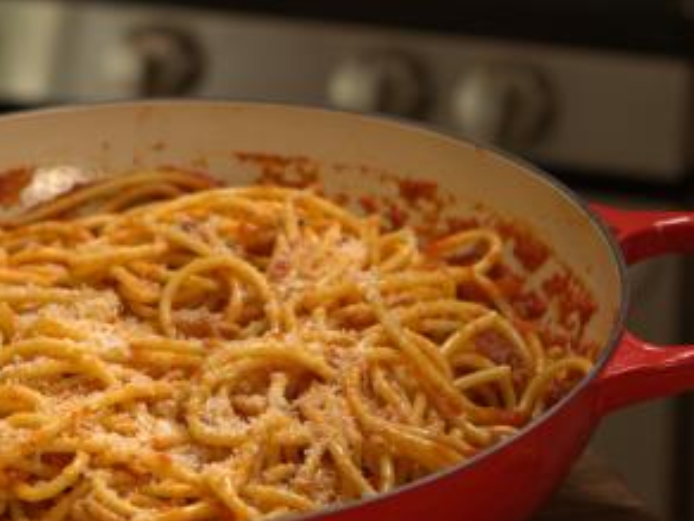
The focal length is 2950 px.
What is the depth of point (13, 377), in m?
0.91
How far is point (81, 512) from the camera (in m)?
0.86
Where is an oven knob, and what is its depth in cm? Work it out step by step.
Location: (505, 105)
Endpoints: (452, 98), (554, 113)
Span in the image = √((554 - 452)² + (113 - 98)²) = 103 px
Physical span ≈ 5.3 cm
Depth = focal length · physical span / span in the image = 2950 · 5.3 / 103 = 151.8 cm
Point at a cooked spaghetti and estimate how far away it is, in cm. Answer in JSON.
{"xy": [143, 365], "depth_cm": 92.8}
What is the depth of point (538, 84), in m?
1.51
